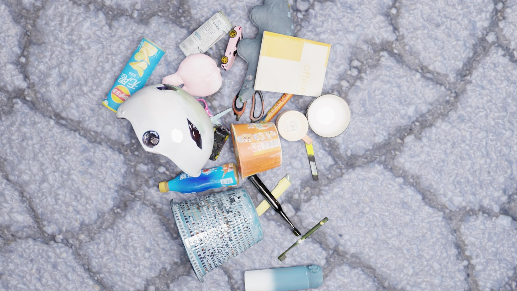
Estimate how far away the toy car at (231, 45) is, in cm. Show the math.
Opposite edges: (238, 26), (225, 70)
Actual size: about 12.4 cm
Apparent size = sqrt((238 - 225)^2 + (70 - 26)^2) = 46 px
Focal length: about 370 px
Distance from the camera = focal length * actual size / apparent size = 370 * 12.4 / 46 = 99.7 cm
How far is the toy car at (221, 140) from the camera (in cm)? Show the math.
Opposite edges: (220, 124), (215, 160)
Actual size: about 10.2 cm
Apparent size = sqrt((220 - 215)^2 + (160 - 124)^2) = 36 px
Distance from the camera = focal length * actual size / apparent size = 370 * 10.2 / 36 = 104.8 cm
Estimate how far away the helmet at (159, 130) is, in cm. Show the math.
Opposite edges: (120, 104), (210, 155)
Actual size: about 26.0 cm
Apparent size = sqrt((210 - 120)^2 + (155 - 104)^2) = 103 px
Distance from the camera = focal length * actual size / apparent size = 370 * 26.0 / 103 = 93.4 cm
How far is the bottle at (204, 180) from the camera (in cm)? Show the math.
Opposite edges: (159, 188), (238, 173)
Actual size: about 22.3 cm
Apparent size = sqrt((238 - 159)^2 + (188 - 173)^2) = 80 px
Distance from the camera = focal length * actual size / apparent size = 370 * 22.3 / 80 = 103.1 cm
